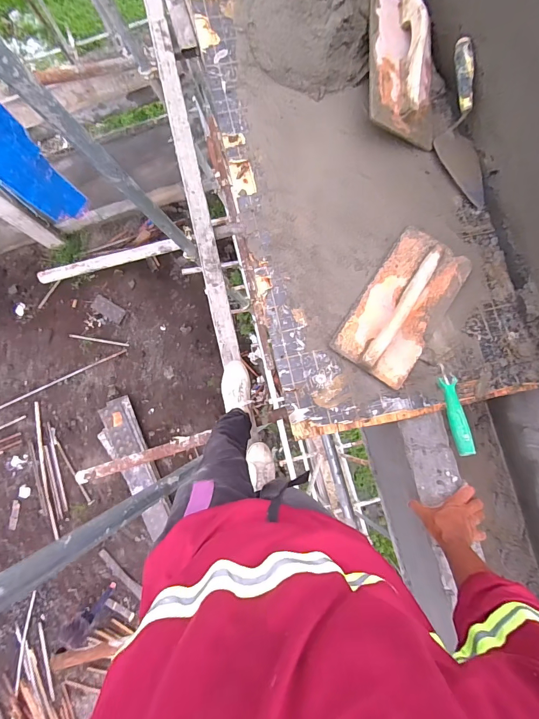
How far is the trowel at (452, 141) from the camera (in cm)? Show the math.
Endpoints: (464, 36), (476, 209)
True span ≈ 35.4 cm
Span in the image = √((476 - 464)² + (209 - 36)²) = 173 px
Focal length ≈ 360 px
Distance from the camera = focal length · true span / span in the image = 360 · 35.4 / 173 = 73.7 cm
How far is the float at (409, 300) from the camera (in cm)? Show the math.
Endpoints: (440, 242), (362, 369)
True span ≈ 28.4 cm
Span in the image = √((440 - 362)² + (369 - 242)²) = 149 px
Distance from the camera = focal length · true span / span in the image = 360 · 28.4 / 149 = 68.6 cm
